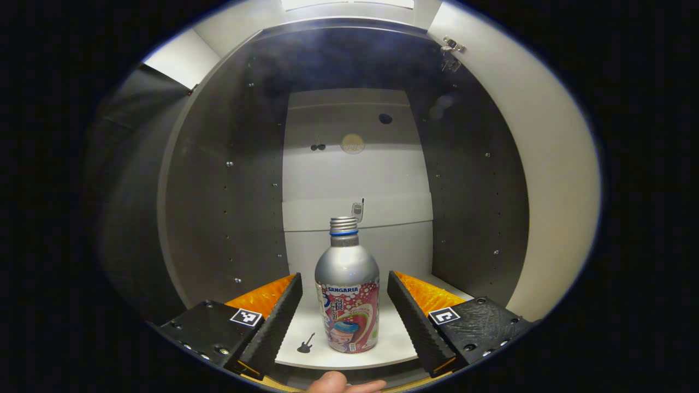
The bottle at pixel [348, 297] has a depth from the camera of 0.121 meters.
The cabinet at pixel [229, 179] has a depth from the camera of 0.172 meters.
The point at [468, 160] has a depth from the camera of 0.221 meters.
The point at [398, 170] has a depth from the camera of 0.366 meters.
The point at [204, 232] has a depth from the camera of 0.122 meters.
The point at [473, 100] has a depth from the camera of 0.167 meters.
